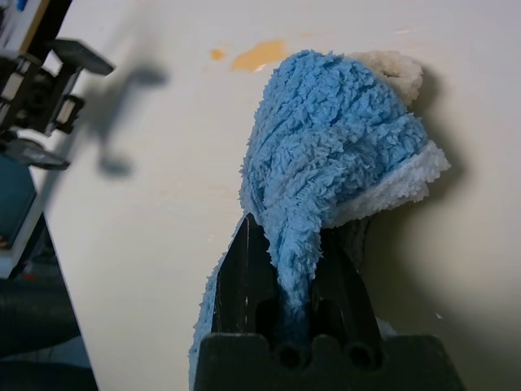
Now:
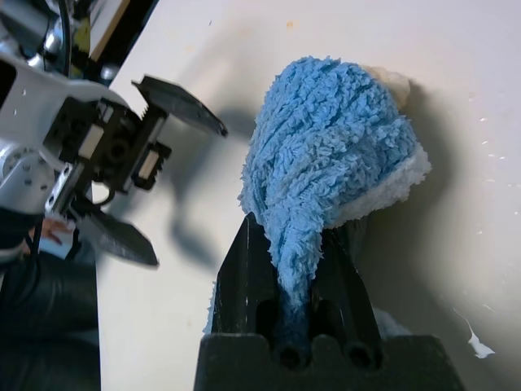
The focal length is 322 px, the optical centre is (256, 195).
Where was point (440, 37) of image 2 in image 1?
out of view
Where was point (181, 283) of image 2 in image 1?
[109, 190]
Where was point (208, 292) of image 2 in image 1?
[128, 181]
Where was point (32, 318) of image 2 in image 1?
out of view
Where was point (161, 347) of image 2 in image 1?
[100, 236]
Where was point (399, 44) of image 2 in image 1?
out of view
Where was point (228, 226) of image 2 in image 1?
[137, 136]
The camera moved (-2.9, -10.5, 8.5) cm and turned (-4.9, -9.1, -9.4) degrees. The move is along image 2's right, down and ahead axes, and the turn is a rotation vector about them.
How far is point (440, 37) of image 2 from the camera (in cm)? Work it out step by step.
Match in image 1: out of view, so can't triangulate
Estimated depth ≈ 13.2 cm
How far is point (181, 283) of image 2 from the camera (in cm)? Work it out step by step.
Match in image 1: (109, 190)
Lens distortion: small
Corrected for the turn = (109, 190) rotated by (4.9, 9.1, 9.4) degrees = (171, 145)
Parallax in y = 145 - 283 = -138 px
Pixels from centre = 145 - 195 = -50 px
Depth = (focal length · move down - pixels from centre · move ahead) / parallax = (322 · (-10.5) - (-50) · 8.5) / (-138) = (-3381 - (-425)) / (-138) = -2956 / (-138) = 21.4 cm
